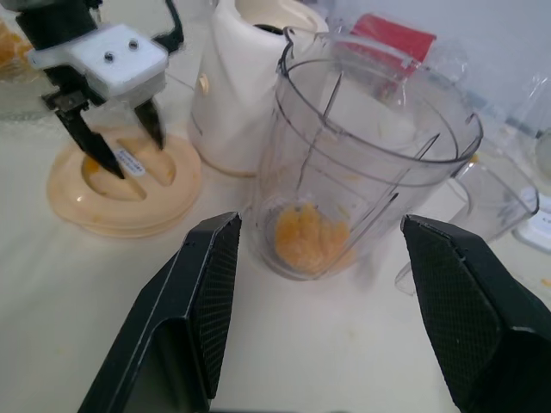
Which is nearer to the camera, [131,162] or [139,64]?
[139,64]

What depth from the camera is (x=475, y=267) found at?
66mm

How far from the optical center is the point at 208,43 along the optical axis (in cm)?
28.2

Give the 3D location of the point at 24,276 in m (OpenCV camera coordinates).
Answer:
(-0.180, 0.052, 0.245)

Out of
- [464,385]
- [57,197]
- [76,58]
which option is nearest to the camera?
[464,385]

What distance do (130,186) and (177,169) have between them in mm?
48

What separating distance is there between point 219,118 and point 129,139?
96 millimetres

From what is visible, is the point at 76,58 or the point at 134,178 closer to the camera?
the point at 76,58

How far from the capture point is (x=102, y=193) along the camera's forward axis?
295 millimetres

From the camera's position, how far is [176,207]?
1.027 ft

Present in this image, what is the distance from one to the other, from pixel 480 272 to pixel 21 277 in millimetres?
287

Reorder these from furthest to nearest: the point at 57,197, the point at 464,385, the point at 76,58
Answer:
1. the point at 57,197
2. the point at 76,58
3. the point at 464,385

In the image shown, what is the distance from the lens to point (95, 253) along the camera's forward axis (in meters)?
0.272

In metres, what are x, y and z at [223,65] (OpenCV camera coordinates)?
(-0.041, -0.115, 0.283)

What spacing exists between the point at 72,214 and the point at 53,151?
90 mm

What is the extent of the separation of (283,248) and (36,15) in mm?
219

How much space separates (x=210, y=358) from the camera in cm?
6.7

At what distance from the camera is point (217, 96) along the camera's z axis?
0.298m

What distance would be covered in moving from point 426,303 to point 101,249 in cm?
26.1

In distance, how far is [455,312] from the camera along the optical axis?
6.9 centimetres

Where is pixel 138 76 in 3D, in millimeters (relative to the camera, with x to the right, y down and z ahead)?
(-78, -75, 197)

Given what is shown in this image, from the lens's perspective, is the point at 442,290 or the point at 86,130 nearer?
the point at 442,290

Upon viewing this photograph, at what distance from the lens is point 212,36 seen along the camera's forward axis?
277mm
